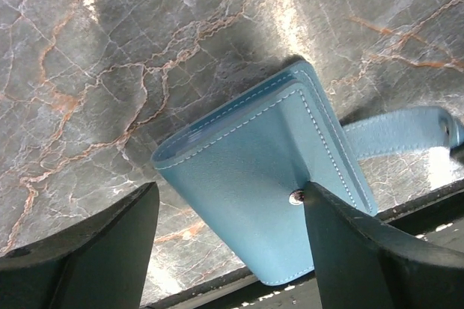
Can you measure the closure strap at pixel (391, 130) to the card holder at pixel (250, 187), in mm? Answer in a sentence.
That's roughly 72 millimeters.
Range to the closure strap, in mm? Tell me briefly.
Somewhere near 151 millimeters.
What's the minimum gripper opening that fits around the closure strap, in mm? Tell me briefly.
Something like 20 millimeters.
